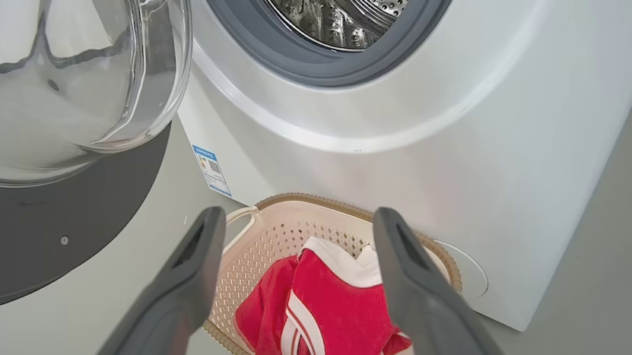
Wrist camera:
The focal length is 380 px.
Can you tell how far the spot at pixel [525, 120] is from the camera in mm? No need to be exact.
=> The depth is 312 millimetres.
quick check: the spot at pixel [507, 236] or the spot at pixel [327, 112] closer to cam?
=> Should be the spot at pixel [507, 236].
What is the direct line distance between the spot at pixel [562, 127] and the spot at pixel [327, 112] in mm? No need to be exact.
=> That's roughly 243 millimetres.
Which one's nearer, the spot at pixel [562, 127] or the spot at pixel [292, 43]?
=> The spot at pixel [562, 127] is the nearer one.
